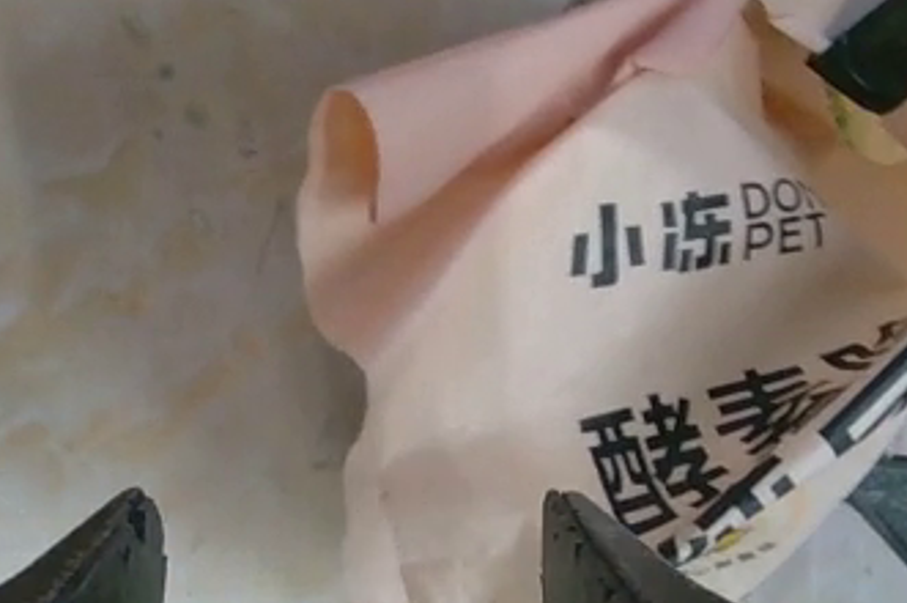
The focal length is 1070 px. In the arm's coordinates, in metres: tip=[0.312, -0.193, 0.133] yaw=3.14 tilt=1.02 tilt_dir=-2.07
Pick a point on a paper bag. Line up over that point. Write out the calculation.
Paper bag: pixel (648, 245)
Going straight down, the gripper lands at: (42, 460)
Error right in the picture ≈ 0.058 m
Error up in the picture ≈ 0.041 m
Picture right, in the arm's axes = (cos(yaw), sin(yaw)) = (cos(3.14), sin(3.14)) = (-1.000, 0.002)
Picture up, in the arm's axes = (-sin(yaw), cos(yaw)) = (-0.002, -1.000)
Move = error right * picture right + error up * picture up = 0.058 * (-1.000, 0.002) + 0.041 * (-0.002, -1.000) = (-0.058, -0.041) m
Goal = tip + move = (0.312, -0.193) + (-0.058, -0.041) = (0.254, -0.234) m
Length of the move = sqrt((-0.058)^2 + (-0.041)^2) = 0.071 m
Lined up before the move (within 0.02 m)? 0.071 >= 0.02, so no
